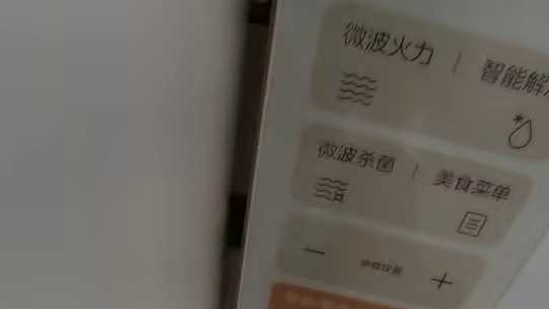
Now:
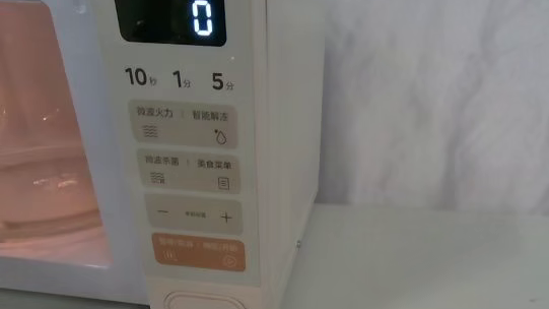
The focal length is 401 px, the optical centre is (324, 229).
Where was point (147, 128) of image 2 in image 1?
[353, 81]
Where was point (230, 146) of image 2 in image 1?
[531, 157]
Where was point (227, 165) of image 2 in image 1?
[502, 192]
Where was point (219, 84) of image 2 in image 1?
out of view
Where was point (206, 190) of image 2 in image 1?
[427, 230]
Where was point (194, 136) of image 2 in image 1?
[459, 120]
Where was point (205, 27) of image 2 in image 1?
out of view
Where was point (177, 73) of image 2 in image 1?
out of view
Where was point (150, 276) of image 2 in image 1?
out of view
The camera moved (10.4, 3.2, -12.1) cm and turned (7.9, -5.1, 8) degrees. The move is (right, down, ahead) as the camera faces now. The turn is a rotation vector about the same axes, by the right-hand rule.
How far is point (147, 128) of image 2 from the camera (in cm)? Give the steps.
Match in image 1: (353, 81)
Lens distortion: small
Without the rotation = (353, 81) rotated by (-7.9, 5.1, -8) degrees = (371, 135)
Shift in x = 371 - 147 = 224 px
Pixels from centre = 371 - 324 = 47 px
Depth = (focal length × move right - pixels from centre × move ahead) / shift = (401 × 10.4 - 47 × (-12.1)) / 224 = (4170.4 - (-568.7)) / 224 = 4739.1 / 224 = 21.2 cm
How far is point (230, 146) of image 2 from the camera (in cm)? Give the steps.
Match in image 1: (531, 157)
Lens distortion: small
Without the rotation = (531, 157) rotated by (-7.9, 5.1, -8) degrees = (565, 179)
Shift in x = 565 - 230 = 335 px
Pixels from centre = 565 - 324 = 241 px
Depth = (focal length × move right - pixels from centre × move ahead) / shift = (401 × 10.4 - 241 × (-12.1)) / 335 = (4170.4 - (-2916.1)) / 335 = 7086.5 / 335 = 21.2 cm
